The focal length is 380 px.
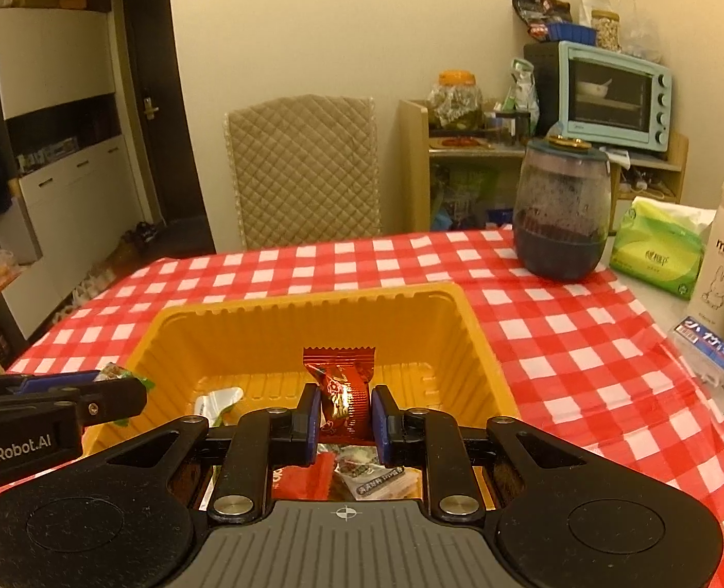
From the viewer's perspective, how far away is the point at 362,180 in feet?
3.524

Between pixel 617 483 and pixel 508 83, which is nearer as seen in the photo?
pixel 617 483

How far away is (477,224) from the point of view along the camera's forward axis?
1.224 metres

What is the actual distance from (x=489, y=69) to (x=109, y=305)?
1273mm

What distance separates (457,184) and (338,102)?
517 millimetres

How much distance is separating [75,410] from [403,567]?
115mm

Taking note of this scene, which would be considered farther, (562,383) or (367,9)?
(367,9)

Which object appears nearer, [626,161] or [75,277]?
[626,161]

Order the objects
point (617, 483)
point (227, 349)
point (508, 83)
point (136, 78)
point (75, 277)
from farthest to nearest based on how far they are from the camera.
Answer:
point (136, 78) > point (75, 277) > point (508, 83) > point (227, 349) > point (617, 483)

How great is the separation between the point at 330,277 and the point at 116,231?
265.4cm

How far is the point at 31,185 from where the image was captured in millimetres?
1504

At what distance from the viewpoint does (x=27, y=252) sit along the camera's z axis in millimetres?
1552

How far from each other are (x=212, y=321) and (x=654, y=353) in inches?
16.69

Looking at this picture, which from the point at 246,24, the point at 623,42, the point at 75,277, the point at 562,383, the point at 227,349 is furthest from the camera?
the point at 75,277

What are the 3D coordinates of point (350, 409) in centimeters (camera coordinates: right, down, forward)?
(-0.4, 3.9, 12.7)

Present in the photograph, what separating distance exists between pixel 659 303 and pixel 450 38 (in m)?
1.082

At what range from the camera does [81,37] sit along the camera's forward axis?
167.8 centimetres

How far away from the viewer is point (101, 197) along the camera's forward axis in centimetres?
220.8

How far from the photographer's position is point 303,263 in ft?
1.698

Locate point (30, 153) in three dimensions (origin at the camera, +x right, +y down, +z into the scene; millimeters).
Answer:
(-2022, -886, 1583)

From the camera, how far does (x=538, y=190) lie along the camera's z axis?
0.399 m

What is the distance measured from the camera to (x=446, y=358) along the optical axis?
0.299 metres

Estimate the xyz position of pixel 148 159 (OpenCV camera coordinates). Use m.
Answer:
(-1.746, -1.119, 2.674)
